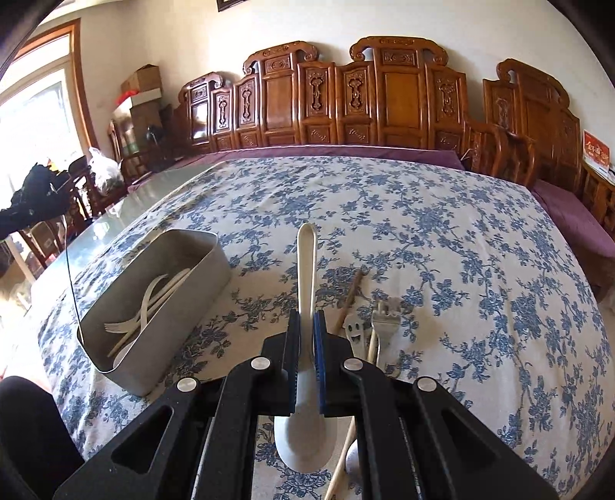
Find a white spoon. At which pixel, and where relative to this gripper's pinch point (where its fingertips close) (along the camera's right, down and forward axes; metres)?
(307, 253), offset (0.000, -0.040, 0.018)

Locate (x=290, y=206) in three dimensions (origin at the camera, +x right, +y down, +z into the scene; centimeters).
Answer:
(-2.8, -9.5, 41.5)

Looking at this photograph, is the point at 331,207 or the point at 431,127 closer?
the point at 331,207

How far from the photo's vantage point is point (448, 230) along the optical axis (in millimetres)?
308

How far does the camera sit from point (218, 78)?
123.0 centimetres

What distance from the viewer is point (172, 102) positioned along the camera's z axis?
149.1 cm

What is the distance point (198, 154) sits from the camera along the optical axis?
1606mm

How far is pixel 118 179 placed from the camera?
53.40 inches

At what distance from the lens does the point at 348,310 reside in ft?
0.762

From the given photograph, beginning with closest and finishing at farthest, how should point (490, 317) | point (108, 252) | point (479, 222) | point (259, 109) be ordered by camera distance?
point (490, 317)
point (479, 222)
point (108, 252)
point (259, 109)

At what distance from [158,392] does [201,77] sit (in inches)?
77.12

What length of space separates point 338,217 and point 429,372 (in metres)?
0.265

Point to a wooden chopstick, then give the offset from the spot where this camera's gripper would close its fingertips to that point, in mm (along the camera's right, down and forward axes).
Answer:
(352, 296), offset (47, 2, 114)

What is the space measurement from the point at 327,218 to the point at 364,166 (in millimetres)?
261

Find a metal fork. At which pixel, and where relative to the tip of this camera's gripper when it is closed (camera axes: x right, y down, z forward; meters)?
(384, 311), offset (0.077, 0.015, 0.094)

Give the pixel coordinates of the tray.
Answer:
[169,292]

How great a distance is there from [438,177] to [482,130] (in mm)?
456

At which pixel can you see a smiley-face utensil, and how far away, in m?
(355, 331), 0.208 m

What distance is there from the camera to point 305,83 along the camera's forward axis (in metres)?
1.078

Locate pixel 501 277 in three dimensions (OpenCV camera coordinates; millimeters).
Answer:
(248, 22, 225)

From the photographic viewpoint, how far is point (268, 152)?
1.205 m

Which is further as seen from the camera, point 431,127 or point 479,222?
point 431,127

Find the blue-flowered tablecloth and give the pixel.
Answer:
(442, 239)
